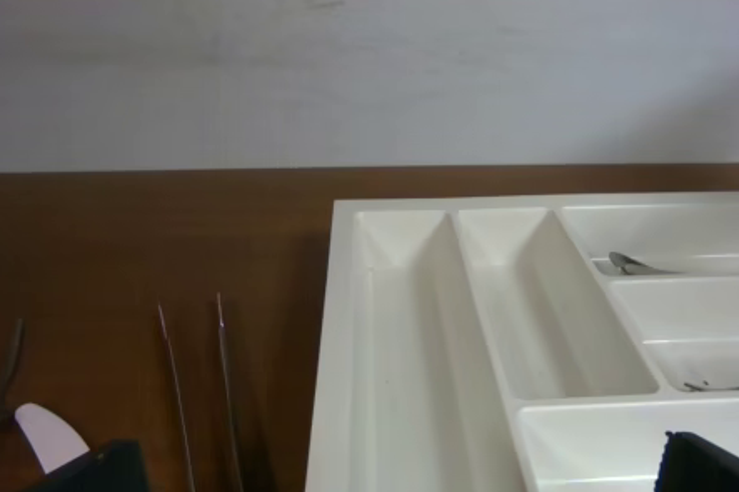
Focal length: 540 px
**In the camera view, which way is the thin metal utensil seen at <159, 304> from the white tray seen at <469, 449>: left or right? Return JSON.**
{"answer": "left"}

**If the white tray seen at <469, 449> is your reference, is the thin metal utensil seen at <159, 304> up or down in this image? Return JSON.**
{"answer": "up"}

